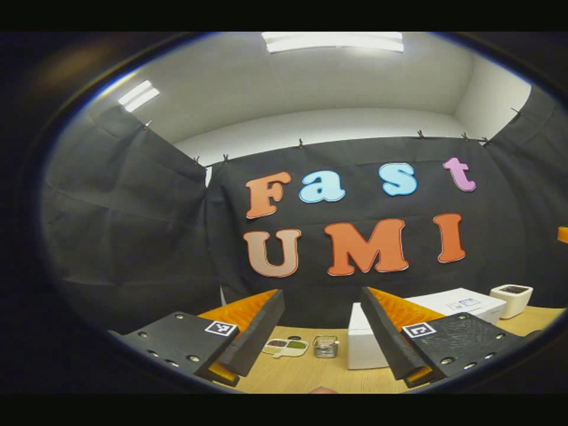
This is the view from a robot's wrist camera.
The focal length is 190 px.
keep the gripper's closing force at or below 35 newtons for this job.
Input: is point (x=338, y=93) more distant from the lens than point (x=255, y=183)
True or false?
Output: true
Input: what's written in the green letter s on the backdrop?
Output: the letter s on the backdrop is light blue, not green.
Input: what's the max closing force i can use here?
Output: the closing force can go up to 35 newtons.
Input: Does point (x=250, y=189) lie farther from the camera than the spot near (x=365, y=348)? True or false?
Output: true
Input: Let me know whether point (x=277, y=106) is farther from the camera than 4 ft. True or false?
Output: true
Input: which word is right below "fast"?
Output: the word "umi" is right below "fast".
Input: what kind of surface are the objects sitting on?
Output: they're sitting on a light wooden tabletop.
